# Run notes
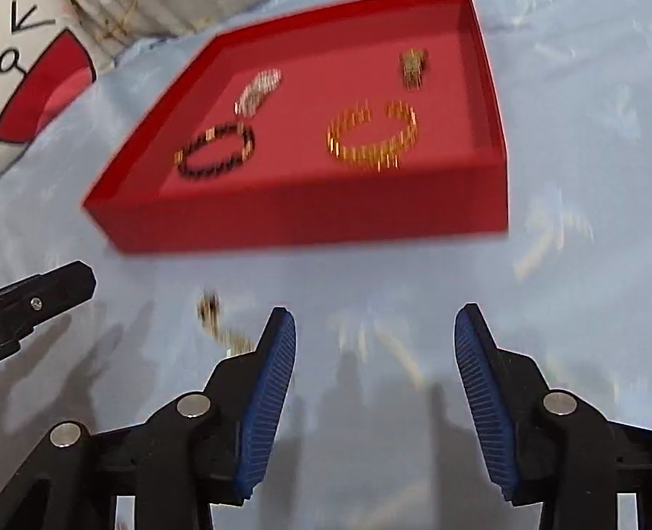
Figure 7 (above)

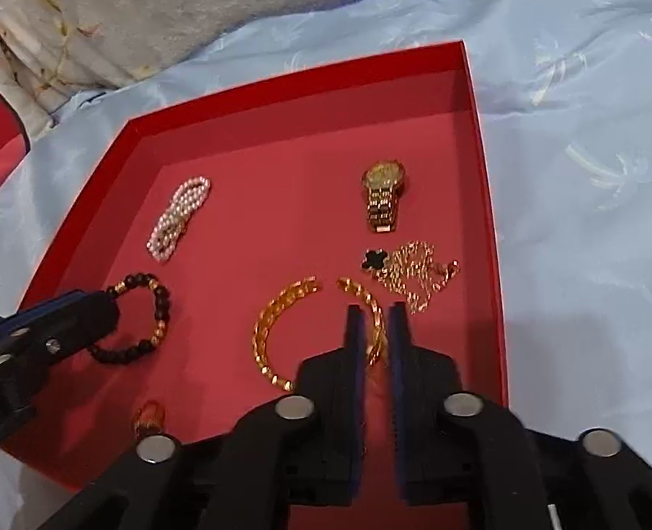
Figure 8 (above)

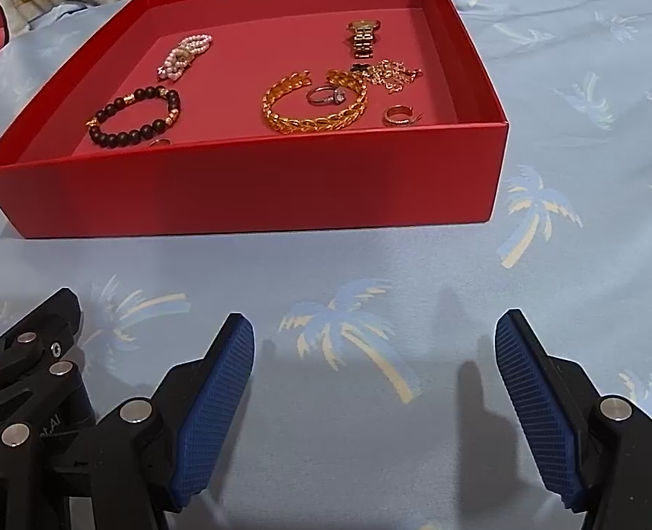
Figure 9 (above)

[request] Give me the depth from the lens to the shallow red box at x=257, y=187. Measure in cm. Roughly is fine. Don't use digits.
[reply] Sixteen centimetres
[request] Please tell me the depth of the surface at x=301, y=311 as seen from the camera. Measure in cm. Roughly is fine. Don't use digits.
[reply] Sixteen centimetres
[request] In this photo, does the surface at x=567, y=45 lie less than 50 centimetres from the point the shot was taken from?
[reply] Yes
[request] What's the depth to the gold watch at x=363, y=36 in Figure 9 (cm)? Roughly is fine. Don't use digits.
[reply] Twenty-six centimetres
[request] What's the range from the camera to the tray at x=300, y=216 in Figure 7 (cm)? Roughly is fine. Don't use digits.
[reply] Twenty-one centimetres
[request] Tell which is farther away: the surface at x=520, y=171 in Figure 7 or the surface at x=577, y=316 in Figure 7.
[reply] The surface at x=520, y=171 in Figure 7
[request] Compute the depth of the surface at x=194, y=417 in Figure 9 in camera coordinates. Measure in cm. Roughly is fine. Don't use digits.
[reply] Eight centimetres
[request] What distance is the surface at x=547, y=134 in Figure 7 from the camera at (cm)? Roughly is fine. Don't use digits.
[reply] Twenty-three centimetres
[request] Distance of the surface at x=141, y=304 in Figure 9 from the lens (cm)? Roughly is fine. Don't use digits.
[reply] Seventeen centimetres
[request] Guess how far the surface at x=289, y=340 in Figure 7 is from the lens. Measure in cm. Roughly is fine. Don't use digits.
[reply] Twelve centimetres
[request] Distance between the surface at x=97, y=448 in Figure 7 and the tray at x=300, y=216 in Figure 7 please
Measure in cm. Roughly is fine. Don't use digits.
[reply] Fifteen centimetres
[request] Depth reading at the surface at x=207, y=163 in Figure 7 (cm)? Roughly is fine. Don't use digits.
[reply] Thirty-one centimetres
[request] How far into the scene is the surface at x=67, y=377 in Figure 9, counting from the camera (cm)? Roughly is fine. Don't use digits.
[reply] Ten centimetres
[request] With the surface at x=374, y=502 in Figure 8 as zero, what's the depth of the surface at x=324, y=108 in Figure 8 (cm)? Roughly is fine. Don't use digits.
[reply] Twelve centimetres
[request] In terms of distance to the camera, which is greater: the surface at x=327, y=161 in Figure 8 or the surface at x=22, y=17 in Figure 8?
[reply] The surface at x=22, y=17 in Figure 8
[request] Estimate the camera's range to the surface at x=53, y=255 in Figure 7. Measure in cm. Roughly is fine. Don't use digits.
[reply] Thirty-one centimetres
